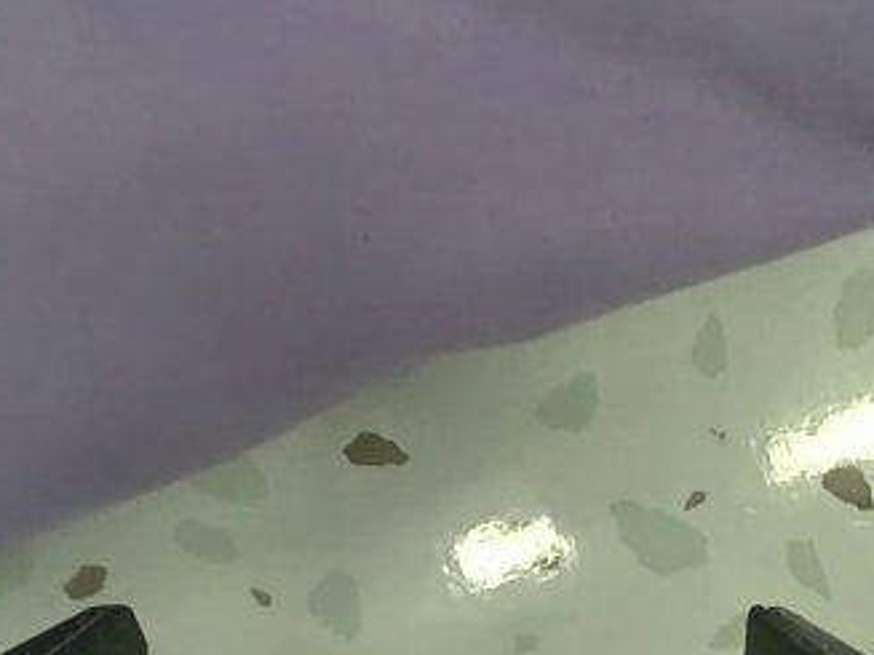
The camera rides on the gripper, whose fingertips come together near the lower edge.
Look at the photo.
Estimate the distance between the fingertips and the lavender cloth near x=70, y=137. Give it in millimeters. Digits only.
122
